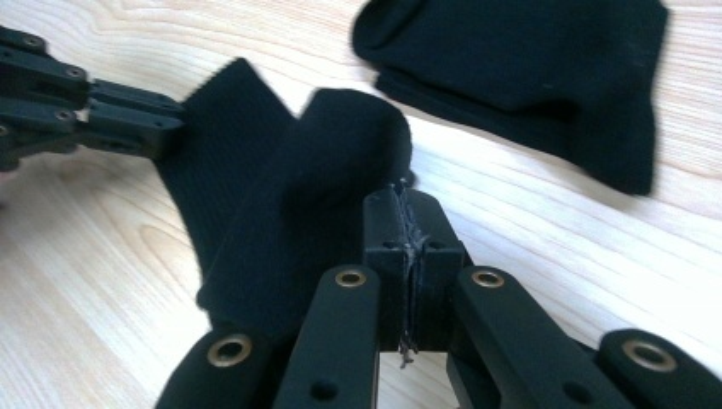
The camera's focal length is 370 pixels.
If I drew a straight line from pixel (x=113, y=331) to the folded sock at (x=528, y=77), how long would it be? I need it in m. 0.207 m
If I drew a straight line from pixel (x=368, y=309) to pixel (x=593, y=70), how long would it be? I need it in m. 0.127 m
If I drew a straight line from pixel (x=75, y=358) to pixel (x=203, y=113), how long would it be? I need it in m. 0.131 m
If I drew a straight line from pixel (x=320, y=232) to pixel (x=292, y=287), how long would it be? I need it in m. 0.024 m
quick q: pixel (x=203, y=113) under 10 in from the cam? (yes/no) yes
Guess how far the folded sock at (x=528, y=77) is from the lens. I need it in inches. 5.9 in
